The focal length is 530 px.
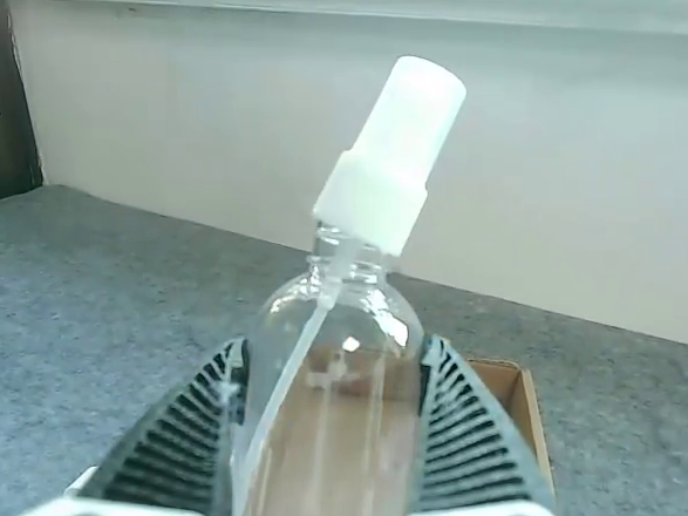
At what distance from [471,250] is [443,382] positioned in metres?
0.410

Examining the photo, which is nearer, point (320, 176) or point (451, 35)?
point (451, 35)

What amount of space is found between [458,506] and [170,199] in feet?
2.057

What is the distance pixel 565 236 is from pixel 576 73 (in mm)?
134

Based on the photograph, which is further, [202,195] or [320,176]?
[202,195]

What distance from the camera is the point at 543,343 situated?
0.440 metres

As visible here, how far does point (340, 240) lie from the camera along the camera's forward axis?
11.4 cm

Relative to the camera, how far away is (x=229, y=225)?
2.055ft

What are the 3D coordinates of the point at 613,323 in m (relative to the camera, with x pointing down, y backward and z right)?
(0.057, -0.466, 0.237)

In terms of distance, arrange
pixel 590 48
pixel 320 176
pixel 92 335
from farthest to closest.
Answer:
pixel 320 176 > pixel 92 335 > pixel 590 48

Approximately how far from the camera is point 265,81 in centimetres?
53.1

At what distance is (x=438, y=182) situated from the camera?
488 mm

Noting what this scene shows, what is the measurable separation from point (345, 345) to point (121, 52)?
60.7 cm

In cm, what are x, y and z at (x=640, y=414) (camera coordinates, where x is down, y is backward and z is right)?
(10.8, -36.7, 20.5)

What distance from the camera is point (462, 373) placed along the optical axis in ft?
0.347

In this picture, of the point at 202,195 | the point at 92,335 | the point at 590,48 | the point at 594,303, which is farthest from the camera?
the point at 202,195

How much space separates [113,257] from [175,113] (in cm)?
17.6

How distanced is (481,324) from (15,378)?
365 mm

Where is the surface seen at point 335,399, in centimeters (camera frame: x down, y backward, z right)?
(2.9, -10.7, -0.2)

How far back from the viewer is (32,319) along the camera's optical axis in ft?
1.471

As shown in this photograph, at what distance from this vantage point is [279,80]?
0.523 meters

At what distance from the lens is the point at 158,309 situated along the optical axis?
469mm
